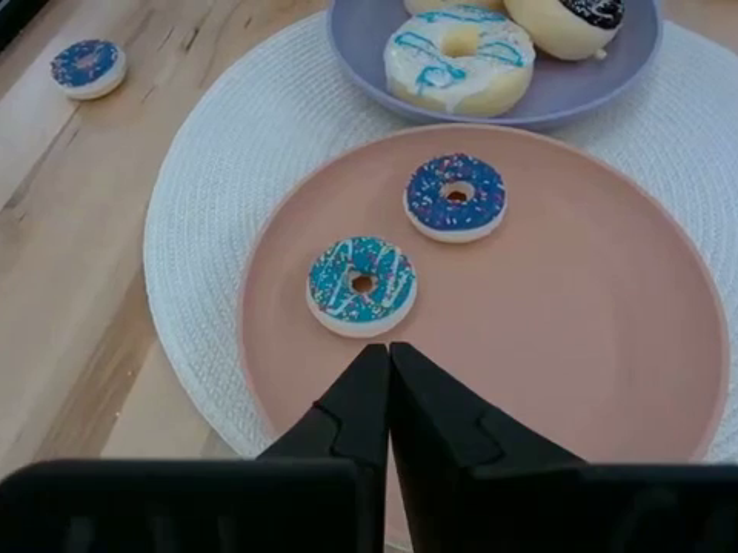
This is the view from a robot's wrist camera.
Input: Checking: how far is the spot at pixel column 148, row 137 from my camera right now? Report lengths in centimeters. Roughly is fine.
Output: Looks like 30 centimeters.
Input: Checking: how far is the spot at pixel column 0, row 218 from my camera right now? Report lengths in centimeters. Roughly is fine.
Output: Looks like 27 centimeters.
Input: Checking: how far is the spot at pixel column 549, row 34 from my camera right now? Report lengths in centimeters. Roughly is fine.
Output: Looks like 29 centimeters.
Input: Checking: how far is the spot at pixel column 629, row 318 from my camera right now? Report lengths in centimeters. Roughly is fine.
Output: Looks like 22 centimeters.
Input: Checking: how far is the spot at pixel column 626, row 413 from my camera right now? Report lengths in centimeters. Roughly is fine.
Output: Looks like 19 centimeters.
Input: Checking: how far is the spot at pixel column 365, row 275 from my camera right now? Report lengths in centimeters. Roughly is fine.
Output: Looks like 22 centimeters.
